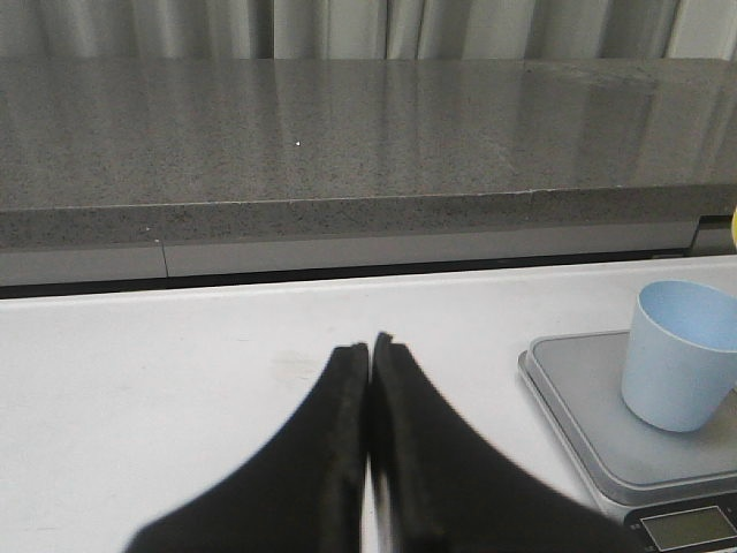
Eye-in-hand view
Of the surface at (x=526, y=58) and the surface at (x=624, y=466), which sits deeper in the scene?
surface at (x=526, y=58)
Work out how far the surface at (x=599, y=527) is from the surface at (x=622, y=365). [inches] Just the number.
16.8
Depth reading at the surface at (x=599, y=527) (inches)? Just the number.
2.4
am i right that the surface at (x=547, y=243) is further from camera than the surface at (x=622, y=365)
Yes.
